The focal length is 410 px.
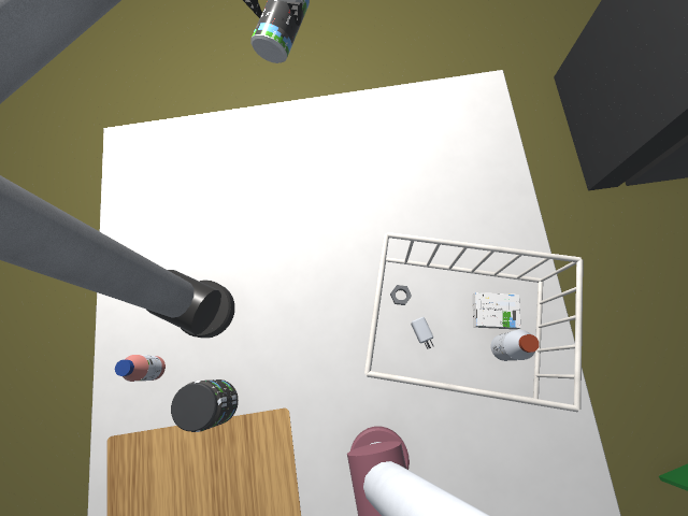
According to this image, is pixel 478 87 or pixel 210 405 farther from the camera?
pixel 478 87

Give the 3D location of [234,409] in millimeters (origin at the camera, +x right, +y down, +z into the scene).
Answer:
(-219, 303, 826)

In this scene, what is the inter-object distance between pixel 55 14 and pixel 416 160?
2.451 ft

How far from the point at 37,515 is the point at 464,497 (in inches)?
58.31

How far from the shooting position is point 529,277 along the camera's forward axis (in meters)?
0.866

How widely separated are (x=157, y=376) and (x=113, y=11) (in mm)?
1933

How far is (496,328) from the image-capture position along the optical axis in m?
0.851

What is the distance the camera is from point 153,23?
1926mm

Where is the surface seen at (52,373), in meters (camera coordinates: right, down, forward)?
(-1.081, 0.428, 1.527)

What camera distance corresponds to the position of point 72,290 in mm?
1606

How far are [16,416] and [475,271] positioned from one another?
1.683m

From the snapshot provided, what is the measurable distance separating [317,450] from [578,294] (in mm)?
563

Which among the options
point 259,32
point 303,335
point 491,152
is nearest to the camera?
point 259,32

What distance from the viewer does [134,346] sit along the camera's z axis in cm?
89.5

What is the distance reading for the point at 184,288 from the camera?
712 mm

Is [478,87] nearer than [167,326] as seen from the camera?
No

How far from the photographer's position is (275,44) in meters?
0.688

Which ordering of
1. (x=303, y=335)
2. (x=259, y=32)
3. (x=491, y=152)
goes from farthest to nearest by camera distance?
1. (x=491, y=152)
2. (x=303, y=335)
3. (x=259, y=32)

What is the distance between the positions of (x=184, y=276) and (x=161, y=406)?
0.964 feet

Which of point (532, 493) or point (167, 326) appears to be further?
point (167, 326)

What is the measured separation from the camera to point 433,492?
1.383 feet

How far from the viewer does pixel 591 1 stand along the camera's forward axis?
5.885ft

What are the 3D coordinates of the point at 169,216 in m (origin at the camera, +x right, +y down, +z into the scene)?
(-0.411, -0.097, 0.971)
